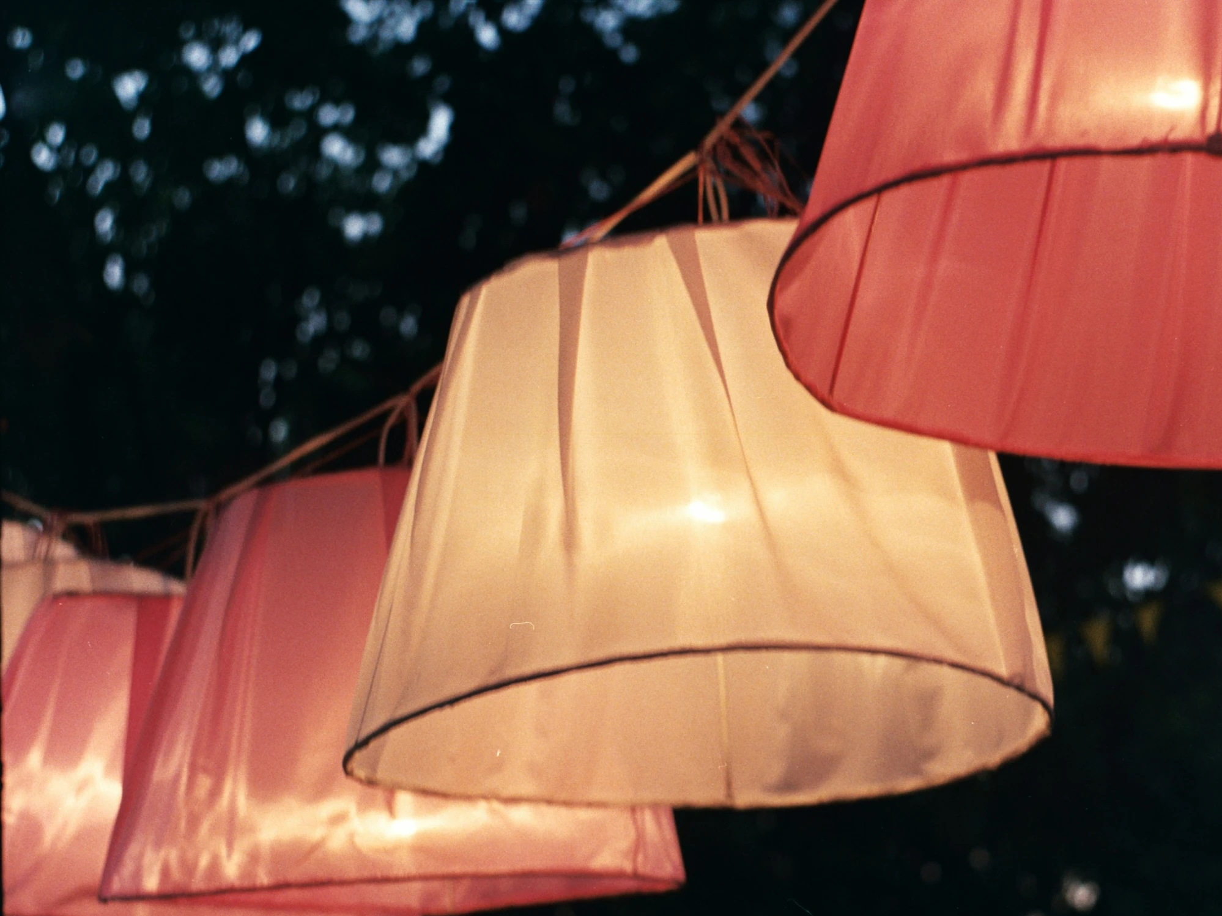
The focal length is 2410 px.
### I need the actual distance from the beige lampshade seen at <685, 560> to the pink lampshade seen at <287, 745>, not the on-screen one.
30.8 cm

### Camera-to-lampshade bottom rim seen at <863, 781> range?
116.7 cm

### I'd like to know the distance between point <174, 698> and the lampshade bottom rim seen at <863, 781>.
33.9 cm

